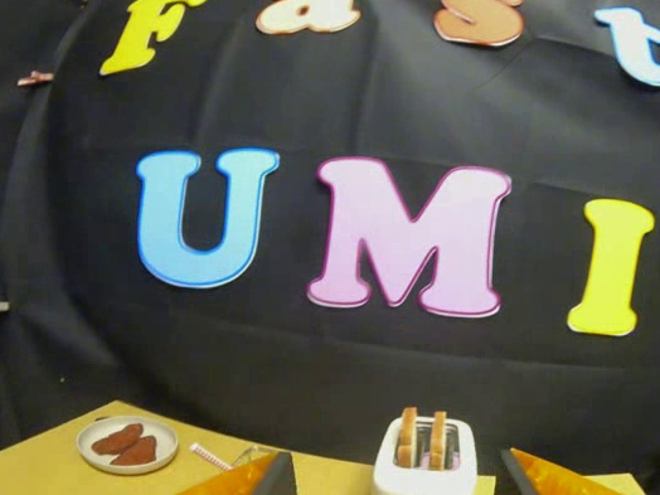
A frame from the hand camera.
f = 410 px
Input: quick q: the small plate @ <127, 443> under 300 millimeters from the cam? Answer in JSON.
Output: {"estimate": false}
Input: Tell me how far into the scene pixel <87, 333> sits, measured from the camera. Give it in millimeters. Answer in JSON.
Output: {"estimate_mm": 916}
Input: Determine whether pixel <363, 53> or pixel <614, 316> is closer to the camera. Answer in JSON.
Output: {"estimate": "pixel <614, 316>"}
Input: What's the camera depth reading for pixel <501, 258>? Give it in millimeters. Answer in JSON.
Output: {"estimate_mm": 698}
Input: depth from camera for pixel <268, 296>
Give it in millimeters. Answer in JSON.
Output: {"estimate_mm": 778}
